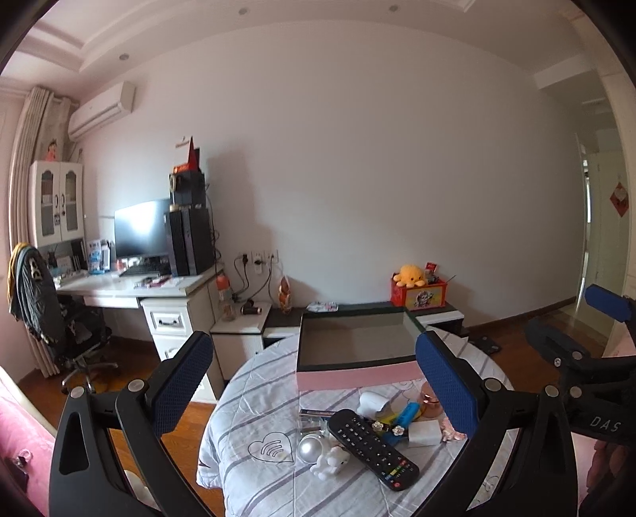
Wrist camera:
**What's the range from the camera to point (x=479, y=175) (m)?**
Maybe 1.43 m.

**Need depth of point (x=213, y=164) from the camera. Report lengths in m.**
It's roughly 1.45 m from the lens.

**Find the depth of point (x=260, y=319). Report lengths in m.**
Looks like 1.38 m.

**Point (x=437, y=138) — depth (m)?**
Roughly 1.40 m from the viewpoint.

